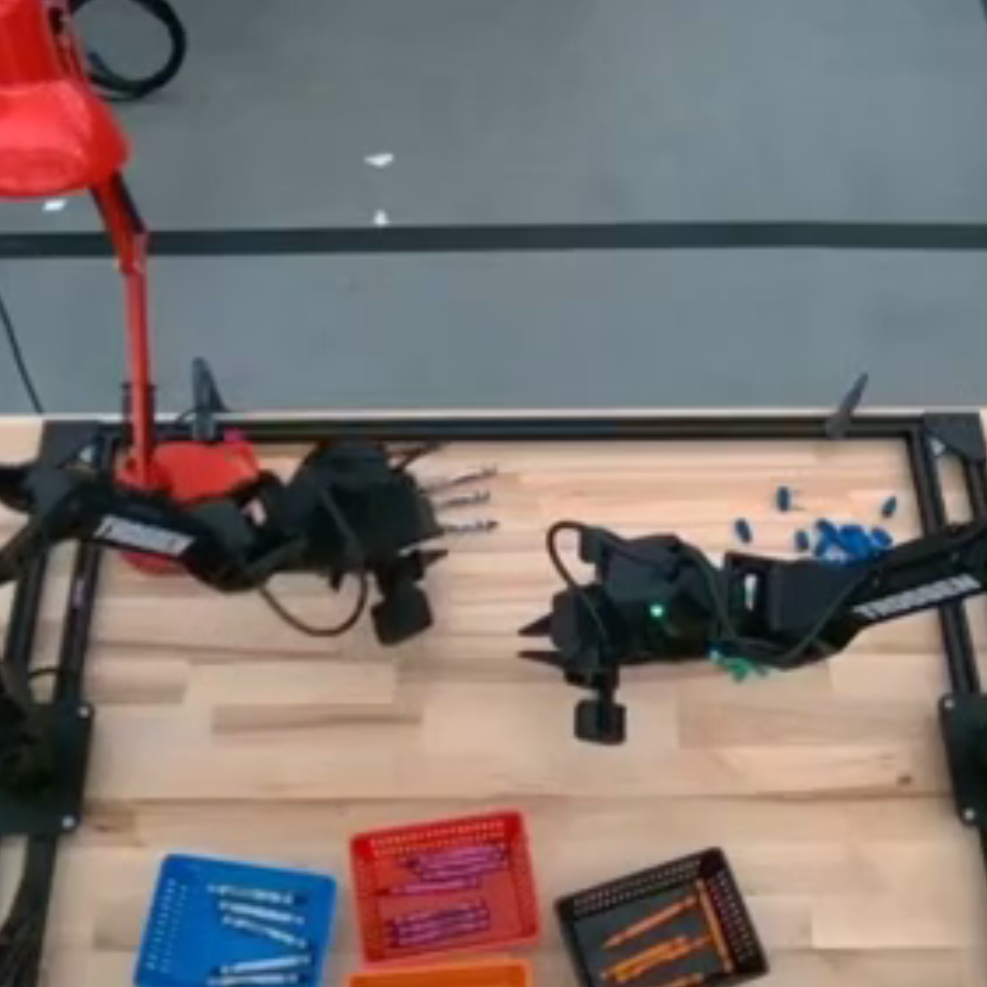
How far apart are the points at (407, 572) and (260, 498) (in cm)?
16.3
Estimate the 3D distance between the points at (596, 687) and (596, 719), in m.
0.040
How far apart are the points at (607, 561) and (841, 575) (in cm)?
21.0
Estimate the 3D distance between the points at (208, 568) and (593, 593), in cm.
30.5
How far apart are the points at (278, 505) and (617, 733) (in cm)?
33.9
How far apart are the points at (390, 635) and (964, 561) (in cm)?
50.4
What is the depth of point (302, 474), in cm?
90.3
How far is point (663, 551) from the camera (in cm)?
83.0
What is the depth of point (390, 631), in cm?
101.9
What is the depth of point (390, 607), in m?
1.018
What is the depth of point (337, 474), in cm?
90.1
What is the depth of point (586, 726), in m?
0.911
